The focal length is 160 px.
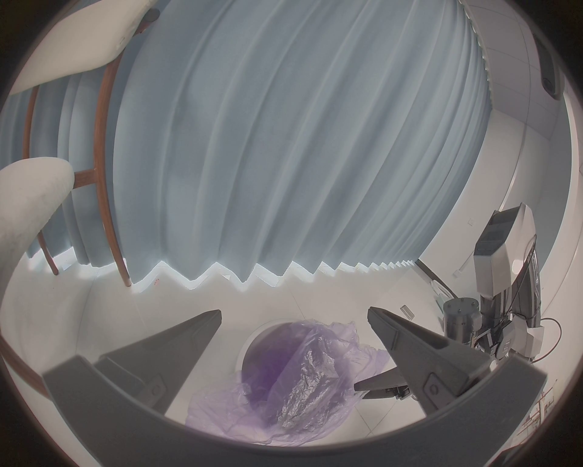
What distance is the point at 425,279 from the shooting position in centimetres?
155.1

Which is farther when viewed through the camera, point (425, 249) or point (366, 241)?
point (425, 249)

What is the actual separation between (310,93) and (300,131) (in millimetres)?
104

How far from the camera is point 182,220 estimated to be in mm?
394

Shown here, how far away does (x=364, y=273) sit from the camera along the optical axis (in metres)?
1.09

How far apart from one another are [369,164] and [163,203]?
73.7cm

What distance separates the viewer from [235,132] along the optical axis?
333 millimetres

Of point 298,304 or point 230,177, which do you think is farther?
point 298,304

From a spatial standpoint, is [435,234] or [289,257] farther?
[435,234]

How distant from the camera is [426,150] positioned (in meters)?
0.62

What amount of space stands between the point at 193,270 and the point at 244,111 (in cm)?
50.9

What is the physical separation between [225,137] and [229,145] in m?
0.03

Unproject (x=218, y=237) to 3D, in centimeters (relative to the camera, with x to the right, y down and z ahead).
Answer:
(-26.5, 1.4, 53.8)

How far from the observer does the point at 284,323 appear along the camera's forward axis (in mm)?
293

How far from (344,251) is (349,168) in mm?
489

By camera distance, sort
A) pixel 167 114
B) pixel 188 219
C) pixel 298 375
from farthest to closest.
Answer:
pixel 188 219 → pixel 167 114 → pixel 298 375

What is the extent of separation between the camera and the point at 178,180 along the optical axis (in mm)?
343

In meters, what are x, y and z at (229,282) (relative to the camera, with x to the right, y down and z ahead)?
(-0.253, 0.198, 0.599)

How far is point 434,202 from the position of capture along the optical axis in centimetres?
101.9

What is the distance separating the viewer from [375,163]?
54.9 centimetres

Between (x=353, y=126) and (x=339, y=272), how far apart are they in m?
0.83

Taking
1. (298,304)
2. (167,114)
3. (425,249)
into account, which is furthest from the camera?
(425,249)

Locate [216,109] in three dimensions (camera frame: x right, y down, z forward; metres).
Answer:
(-0.161, -0.267, 0.261)
